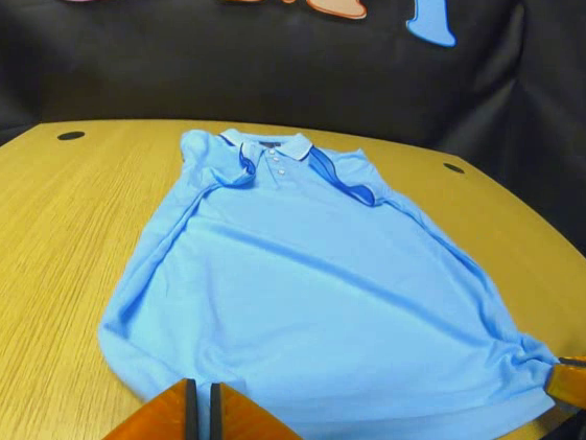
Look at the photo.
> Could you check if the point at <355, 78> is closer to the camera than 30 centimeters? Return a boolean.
false
